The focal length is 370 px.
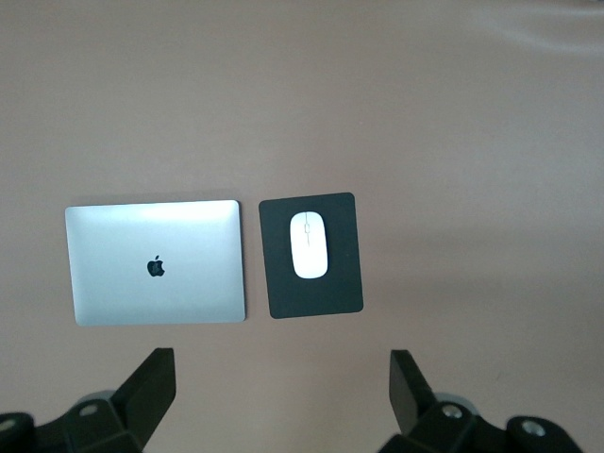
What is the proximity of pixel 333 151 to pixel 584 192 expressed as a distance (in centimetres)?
43.2

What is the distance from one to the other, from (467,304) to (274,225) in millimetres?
364

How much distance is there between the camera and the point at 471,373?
644 millimetres

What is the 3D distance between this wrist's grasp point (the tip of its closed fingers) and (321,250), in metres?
0.453

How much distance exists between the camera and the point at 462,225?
2.047 ft

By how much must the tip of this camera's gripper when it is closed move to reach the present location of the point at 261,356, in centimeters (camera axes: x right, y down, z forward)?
(-6.6, 16.1, 48.4)

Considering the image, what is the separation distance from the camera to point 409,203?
2.044 feet

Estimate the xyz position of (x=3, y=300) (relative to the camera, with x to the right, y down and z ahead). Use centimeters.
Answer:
(-53.9, 12.5, 64.8)

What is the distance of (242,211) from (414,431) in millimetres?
559

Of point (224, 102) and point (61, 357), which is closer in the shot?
point (224, 102)

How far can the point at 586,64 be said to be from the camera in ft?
1.967

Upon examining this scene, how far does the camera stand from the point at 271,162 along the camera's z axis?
0.622 meters

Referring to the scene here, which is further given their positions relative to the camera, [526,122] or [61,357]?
[61,357]

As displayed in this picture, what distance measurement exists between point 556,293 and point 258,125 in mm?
589

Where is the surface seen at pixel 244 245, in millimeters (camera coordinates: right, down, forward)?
(-104, 26, 633)

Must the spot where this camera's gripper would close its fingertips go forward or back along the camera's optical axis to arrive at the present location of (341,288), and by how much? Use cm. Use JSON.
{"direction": "forward", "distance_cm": 47.2}

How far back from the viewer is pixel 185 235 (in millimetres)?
624

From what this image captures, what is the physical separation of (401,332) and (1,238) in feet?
2.376

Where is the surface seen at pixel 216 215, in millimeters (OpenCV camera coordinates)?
(-150, -25, 620)

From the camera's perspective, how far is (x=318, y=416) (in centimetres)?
65.5

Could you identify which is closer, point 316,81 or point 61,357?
point 316,81

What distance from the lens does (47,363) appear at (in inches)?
25.84

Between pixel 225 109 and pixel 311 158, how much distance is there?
0.167 m

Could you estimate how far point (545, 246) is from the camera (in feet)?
2.047

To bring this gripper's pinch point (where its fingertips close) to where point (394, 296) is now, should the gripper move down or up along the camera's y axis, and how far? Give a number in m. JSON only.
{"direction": "down", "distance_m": 0.053}
